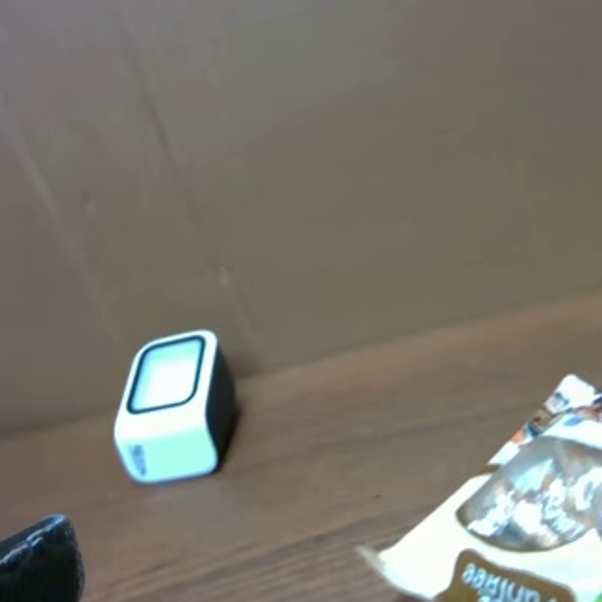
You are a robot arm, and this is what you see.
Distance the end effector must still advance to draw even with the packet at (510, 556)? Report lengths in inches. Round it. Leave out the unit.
7

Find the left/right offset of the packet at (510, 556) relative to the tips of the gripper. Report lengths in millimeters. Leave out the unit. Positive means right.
+79

